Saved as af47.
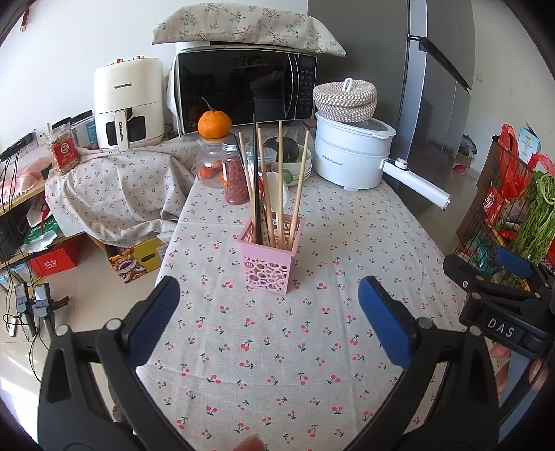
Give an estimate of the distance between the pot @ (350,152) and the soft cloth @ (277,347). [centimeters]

44.9 cm.

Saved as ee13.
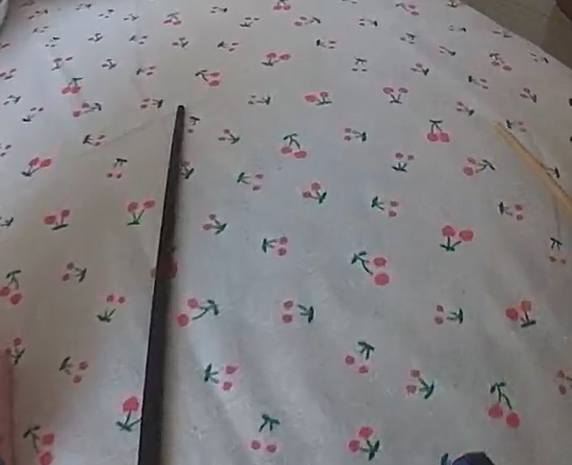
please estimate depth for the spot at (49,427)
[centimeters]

17.5 cm.

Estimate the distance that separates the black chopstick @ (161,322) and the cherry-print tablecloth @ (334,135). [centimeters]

12.7 cm.

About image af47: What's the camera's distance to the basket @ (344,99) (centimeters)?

40.2 cm.

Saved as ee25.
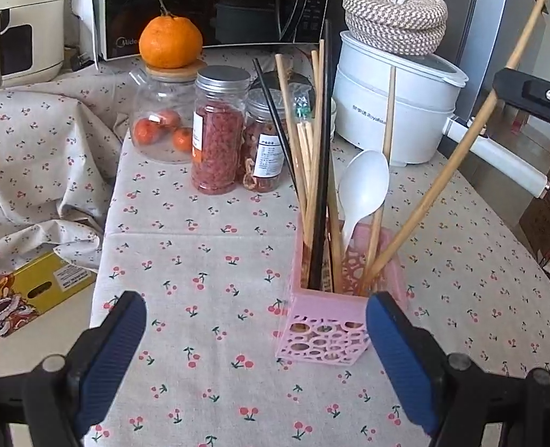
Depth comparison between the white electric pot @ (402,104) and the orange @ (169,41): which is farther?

The white electric pot.

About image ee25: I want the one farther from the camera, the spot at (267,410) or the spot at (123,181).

The spot at (123,181).

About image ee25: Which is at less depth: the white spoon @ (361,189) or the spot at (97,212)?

The white spoon @ (361,189).

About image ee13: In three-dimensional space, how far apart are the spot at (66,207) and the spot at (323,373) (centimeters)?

14.8 cm.

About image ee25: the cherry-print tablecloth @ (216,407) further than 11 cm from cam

Yes.

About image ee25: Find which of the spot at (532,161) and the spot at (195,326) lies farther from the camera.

The spot at (532,161).

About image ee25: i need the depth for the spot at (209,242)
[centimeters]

33.6 cm.

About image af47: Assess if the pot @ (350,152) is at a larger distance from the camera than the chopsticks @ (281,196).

Yes.

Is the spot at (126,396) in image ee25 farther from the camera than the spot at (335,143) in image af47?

No.

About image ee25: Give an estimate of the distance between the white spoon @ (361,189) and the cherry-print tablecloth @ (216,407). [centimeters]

19.4 cm.

